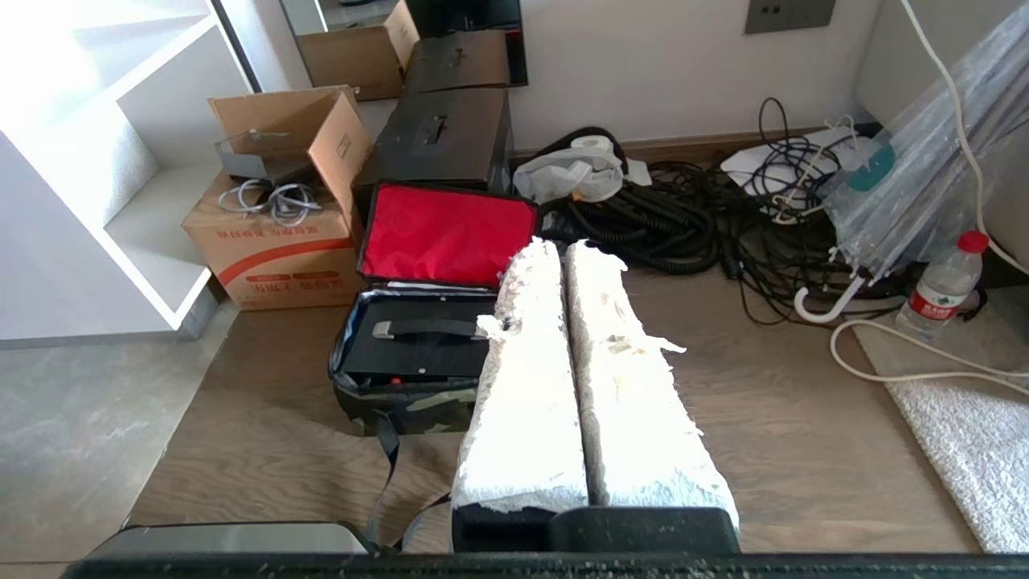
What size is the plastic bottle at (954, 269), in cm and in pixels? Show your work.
Actual span ≈ 19.7 cm
Edges: (914, 336), (978, 231)
Apparent span = √((978 − 914)² + (336 − 231)²) = 123 px
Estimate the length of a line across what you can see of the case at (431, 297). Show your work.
Actual span ≈ 41.5 cm
Edges: (397, 430), (459, 190)
Apparent span = √((459 − 397)² + (430 − 190)²) = 248 px
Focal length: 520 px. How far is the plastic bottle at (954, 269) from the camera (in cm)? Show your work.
Distance = focal length × actual span / apparent span = 520 × 19.7 / 123 = 83.3 cm
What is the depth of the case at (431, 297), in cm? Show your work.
Distance = focal length × actual span / apparent span = 520 × 41.5 / 248 = 87.0 cm
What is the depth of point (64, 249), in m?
0.795
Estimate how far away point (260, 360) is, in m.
0.998
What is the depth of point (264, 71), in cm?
119.4
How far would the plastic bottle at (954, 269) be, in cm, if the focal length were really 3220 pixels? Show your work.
Distance = focal length × actual span / apparent span = 3220 × 19.7 / 123 = 515.7 cm
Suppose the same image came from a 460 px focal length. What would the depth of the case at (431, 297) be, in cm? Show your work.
Distance = focal length × actual span / apparent span = 460 × 41.5 / 248 = 77.0 cm
